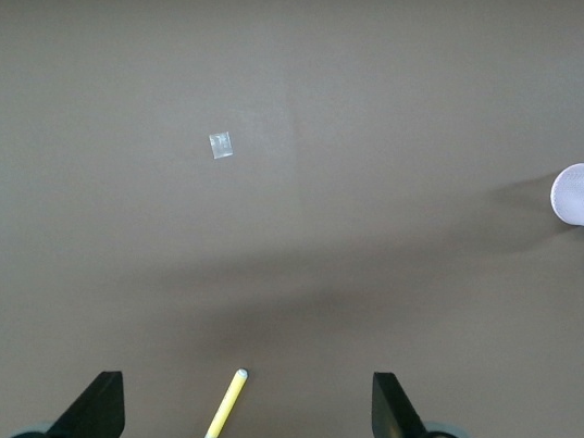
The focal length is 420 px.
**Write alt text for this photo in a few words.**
Gripper above a sparse grey-brown surface

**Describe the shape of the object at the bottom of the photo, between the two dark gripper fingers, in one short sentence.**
It is long, thin and straight, like a stick.

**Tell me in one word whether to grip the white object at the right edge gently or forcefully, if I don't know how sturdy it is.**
Gently

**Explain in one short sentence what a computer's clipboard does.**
It temporarily holds copied or cut content so that it can be pasted elsewhere.

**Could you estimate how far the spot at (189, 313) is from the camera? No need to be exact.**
54 centimeters.

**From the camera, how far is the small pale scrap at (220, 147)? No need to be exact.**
53 centimeters.

